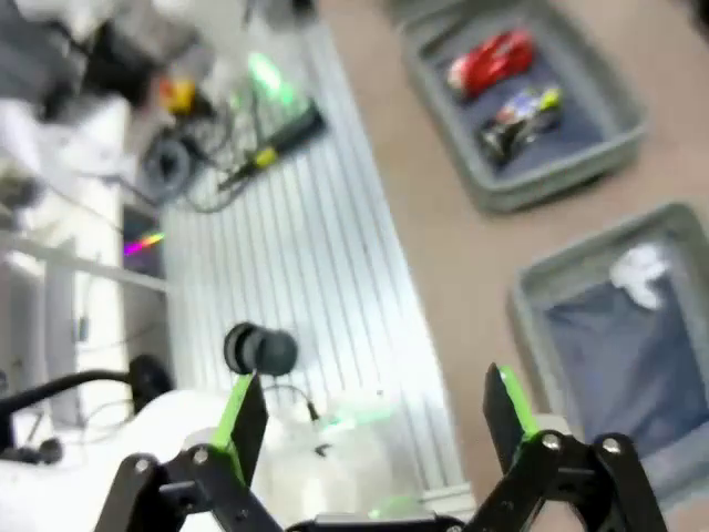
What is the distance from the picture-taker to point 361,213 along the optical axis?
0.688 meters

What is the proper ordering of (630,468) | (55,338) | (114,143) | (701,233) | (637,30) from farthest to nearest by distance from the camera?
(114,143)
(55,338)
(637,30)
(701,233)
(630,468)

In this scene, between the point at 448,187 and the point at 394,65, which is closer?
the point at 448,187

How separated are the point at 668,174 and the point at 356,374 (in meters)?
0.535

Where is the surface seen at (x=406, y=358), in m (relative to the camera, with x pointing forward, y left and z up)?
(0.606, -0.082, -0.124)

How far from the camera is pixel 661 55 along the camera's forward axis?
40.5 centimetres

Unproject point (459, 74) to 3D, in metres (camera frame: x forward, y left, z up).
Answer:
(0.457, -0.135, 0.254)

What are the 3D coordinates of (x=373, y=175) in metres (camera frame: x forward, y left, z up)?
(0.697, -0.038, 0.177)

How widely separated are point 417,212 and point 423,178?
0.046 m

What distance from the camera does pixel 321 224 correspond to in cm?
71.1

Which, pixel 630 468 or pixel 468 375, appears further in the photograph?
pixel 468 375

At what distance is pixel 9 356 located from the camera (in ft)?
2.320

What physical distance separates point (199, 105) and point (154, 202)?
0.859 feet

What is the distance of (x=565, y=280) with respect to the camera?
0.396m

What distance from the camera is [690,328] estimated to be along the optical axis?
0.333 m

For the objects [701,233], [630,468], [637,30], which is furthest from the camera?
[637,30]

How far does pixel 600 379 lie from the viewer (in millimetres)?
366

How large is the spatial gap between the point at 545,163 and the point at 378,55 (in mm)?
317

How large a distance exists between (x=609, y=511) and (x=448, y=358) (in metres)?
0.374

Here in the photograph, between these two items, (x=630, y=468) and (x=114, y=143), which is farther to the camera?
(x=114, y=143)

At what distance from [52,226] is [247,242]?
25.91 inches

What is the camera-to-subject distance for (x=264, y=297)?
0.721 meters

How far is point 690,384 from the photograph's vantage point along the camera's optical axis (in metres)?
0.322
